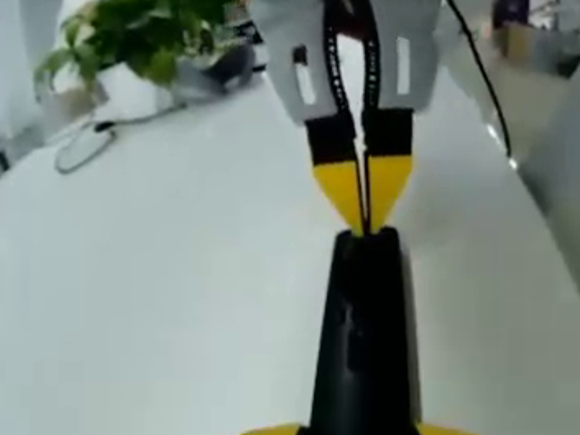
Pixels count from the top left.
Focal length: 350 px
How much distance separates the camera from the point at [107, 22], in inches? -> 19.2 in
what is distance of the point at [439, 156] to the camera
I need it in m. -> 0.289 m
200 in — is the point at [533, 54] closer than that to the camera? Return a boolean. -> true
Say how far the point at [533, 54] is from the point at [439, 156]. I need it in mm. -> 4170 mm
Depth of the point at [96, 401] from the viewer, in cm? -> 15.0 cm
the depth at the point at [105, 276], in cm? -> 24.0 cm
